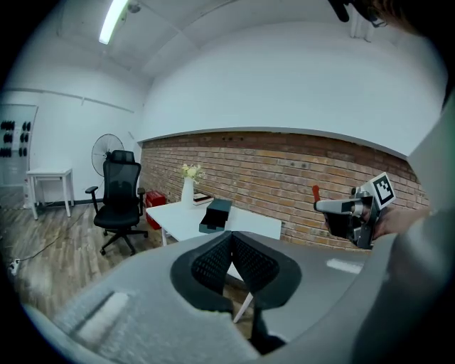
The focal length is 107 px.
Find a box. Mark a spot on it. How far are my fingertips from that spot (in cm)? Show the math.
Where the fingertips would meet: at (236, 230), depth ~ 11.0 cm
Box: at (216, 214), depth ~ 68.9 cm
Forward = object depth - fingertip depth = 68.9 - 11.0 = 57.9 cm
Right of the fingertips ~ -10.0 cm
Down from the fingertips ~ 17.1 cm
Straight-line distance = sqrt(forward**2 + right**2 + down**2) = sqrt(57.9**2 + (-10.0)**2 + 17.1**2) = 61.2 cm
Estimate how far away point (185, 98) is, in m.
1.12
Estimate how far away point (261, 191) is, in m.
0.86
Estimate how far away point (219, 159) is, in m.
1.05
